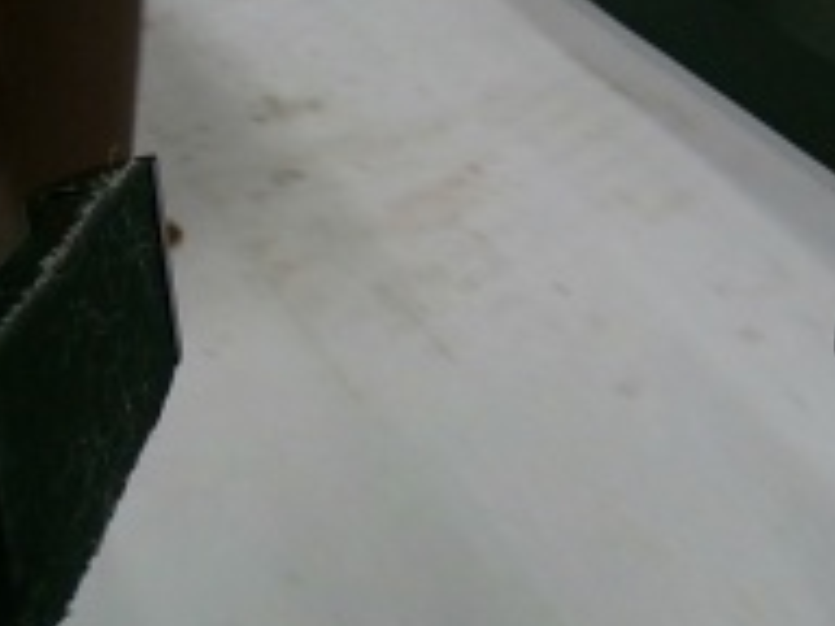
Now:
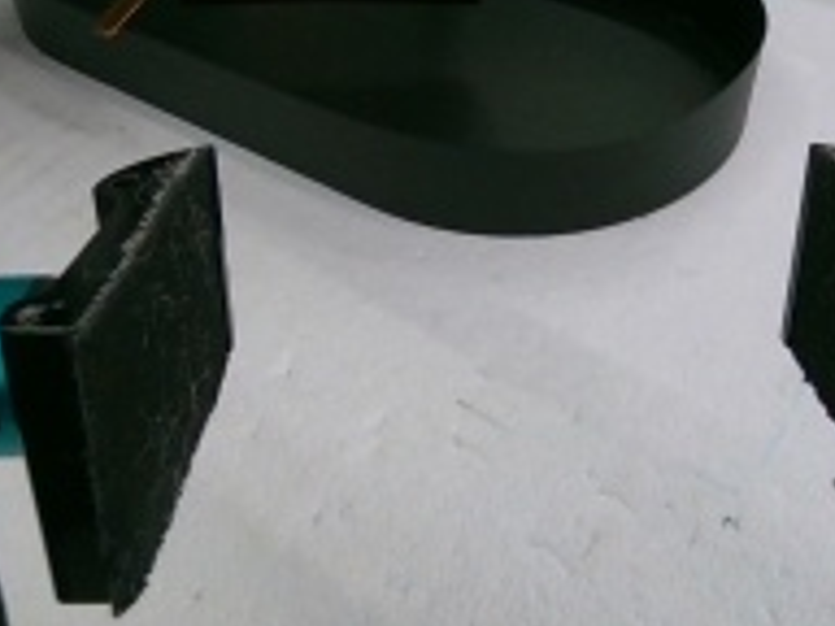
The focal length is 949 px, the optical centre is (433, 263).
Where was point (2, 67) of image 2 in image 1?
[536, 1]
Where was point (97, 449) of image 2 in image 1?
on the gripper
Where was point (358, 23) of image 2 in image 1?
out of view
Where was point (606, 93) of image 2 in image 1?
out of view
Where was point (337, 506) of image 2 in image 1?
out of view
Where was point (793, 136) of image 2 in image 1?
out of view
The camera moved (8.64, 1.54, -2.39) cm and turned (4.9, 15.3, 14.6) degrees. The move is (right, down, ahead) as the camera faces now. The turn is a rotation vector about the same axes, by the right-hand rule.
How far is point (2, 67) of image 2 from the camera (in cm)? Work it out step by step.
Match in image 1: (536, 1)
Lens distortion: small
With the camera's turn undone = (536, 1) rotated by (-4.9, -15.3, -14.6) degrees = (225, 98)
Parallax in x = 225 − 2 = 223 px
Pixels from centre = 225 − 433 = -208 px
Depth = (focal length × move right − pixels from centre × move ahead) ÷ parallax = (949 × 8.64 − (-208) × (-2.39)) ÷ 223 = (8199.36 − 497.12) ÷ 223 = 7702.24 ÷ 223 = 34.5 cm
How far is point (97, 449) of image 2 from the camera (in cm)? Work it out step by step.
Match in image 1: it moves with the camera, so can't triangulate
Depth ≈ 7.7 cm
